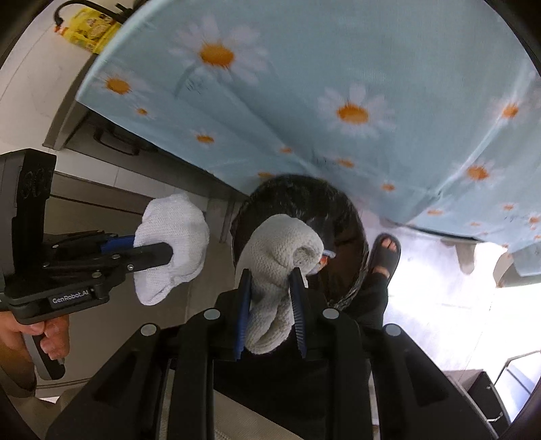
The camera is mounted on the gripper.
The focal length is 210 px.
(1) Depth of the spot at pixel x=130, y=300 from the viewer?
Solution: 73.9 centimetres
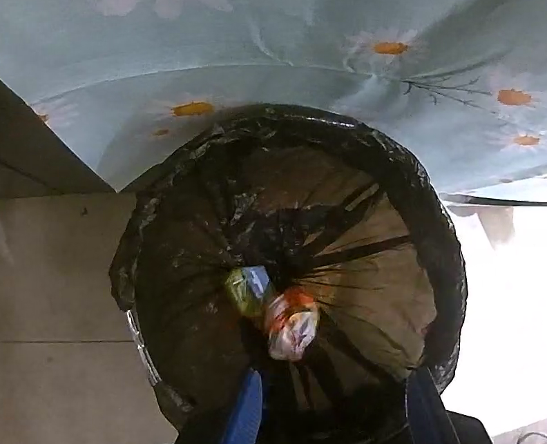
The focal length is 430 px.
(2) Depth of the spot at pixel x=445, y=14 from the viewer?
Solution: 13.3 centimetres
